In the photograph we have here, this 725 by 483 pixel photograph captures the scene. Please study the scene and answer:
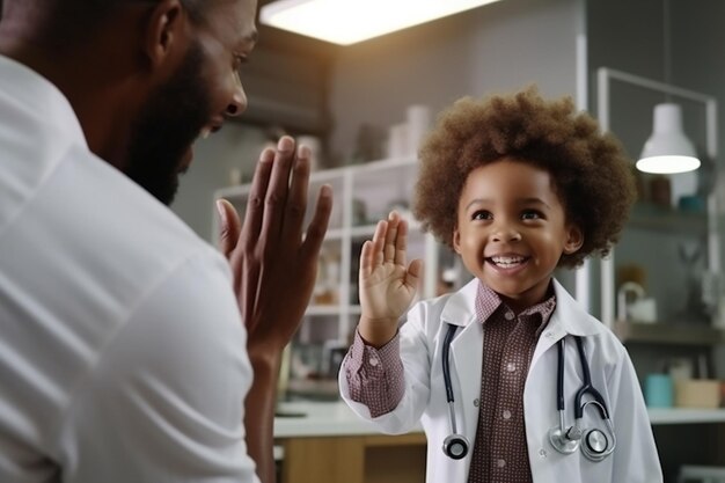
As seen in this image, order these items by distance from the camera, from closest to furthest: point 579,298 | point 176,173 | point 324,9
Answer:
point 176,173
point 324,9
point 579,298

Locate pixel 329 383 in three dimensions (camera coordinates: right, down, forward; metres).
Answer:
(-0.16, 0.67, 4.25)

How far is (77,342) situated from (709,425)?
289 centimetres

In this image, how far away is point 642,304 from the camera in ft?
10.1

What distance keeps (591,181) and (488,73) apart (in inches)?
104

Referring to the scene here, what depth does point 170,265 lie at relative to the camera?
0.54 metres

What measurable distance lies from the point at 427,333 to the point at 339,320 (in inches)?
129

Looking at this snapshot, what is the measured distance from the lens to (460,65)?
396cm

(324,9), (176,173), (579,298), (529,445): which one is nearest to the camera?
(176,173)

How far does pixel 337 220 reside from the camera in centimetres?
442

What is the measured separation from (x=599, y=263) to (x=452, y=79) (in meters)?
1.32

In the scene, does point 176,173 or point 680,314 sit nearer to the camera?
point 176,173

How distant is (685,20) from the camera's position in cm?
325

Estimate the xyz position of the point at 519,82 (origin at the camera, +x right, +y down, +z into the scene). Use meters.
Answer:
(0.62, -0.62, 3.53)

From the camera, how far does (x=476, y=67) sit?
12.6 ft

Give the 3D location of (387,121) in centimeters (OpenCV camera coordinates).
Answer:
(12, -60, 448)

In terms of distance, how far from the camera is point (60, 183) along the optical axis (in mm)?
550

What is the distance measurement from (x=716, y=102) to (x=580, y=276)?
842 millimetres

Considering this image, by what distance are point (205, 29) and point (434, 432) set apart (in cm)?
61

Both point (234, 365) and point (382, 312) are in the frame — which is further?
point (382, 312)

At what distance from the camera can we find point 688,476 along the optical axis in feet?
9.84

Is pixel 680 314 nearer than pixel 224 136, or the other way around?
pixel 680 314

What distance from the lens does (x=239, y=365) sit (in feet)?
1.88
